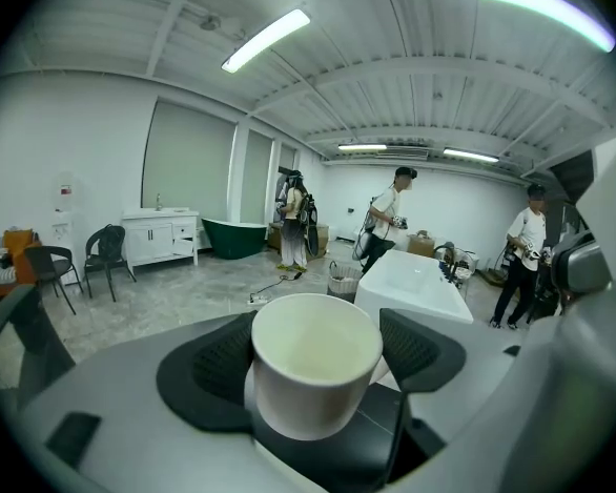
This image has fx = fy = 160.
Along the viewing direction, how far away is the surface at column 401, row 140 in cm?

It's 299 cm away.

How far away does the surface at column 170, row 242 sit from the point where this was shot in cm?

About 178 cm.

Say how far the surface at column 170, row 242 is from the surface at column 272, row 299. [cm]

About 159 cm.

